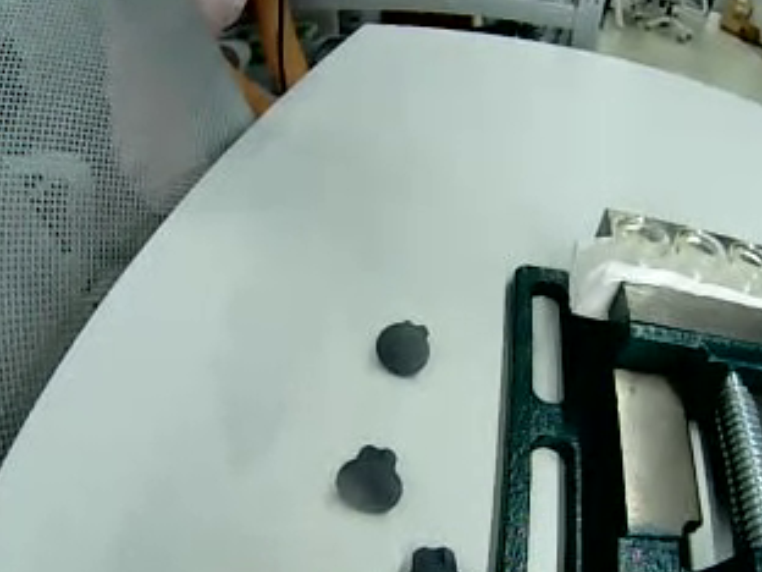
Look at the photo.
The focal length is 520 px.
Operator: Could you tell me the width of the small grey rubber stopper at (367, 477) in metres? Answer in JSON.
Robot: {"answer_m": 0.018}
